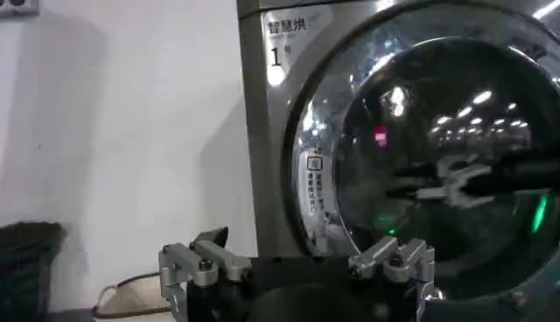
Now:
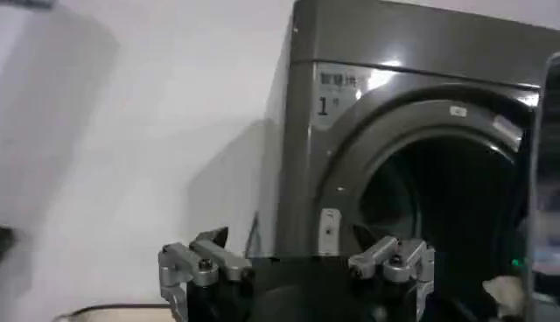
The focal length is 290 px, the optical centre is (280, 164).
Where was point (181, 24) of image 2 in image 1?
out of view
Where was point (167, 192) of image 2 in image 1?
[181, 169]
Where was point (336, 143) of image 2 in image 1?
[295, 91]
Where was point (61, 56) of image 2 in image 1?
[58, 60]
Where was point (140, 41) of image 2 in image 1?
[125, 28]
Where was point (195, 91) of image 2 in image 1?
[187, 67]
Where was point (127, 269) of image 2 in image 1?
[161, 243]
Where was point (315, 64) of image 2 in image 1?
[261, 14]
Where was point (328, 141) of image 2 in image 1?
[286, 90]
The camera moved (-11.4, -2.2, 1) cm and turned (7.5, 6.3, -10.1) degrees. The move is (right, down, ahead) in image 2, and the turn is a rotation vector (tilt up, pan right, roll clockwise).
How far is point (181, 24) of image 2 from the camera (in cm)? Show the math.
Same point in image 1: out of view, so can't triangulate
Depth ≈ 135.7 cm
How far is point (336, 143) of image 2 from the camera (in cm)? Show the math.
Same point in image 1: (295, 91)
Lens distortion: small
Corrected for the turn = (295, 91) rotated by (-7.5, -6.3, 10.1) degrees = (272, 131)
Disparity in x = 272 − 336 = -64 px
Pixels from centre = 272 − 280 = -8 px
Depth = (focal length × move right − pixels from centre × move ahead) ÷ disparity = (290 × (-11.4) − (-8) × 1) ÷ (-64) = (-3306 − (-8)) ÷ (-64) = -3298 ÷ (-64) = 51.5 cm
